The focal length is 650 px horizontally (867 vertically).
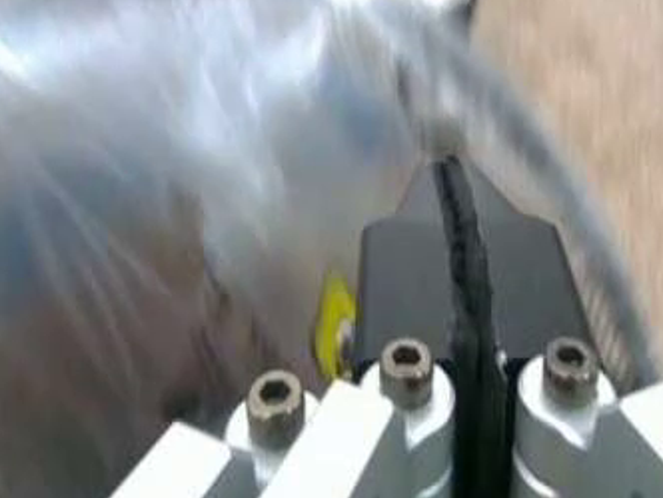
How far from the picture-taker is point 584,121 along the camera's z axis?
73.4cm

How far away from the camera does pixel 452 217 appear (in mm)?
121

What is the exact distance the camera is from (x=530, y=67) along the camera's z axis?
2.507 feet

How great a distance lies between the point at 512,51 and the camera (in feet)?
2.542

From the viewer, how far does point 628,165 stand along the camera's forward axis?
0.708m

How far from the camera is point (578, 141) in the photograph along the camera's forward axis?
28.19 inches

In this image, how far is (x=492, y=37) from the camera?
2.556ft
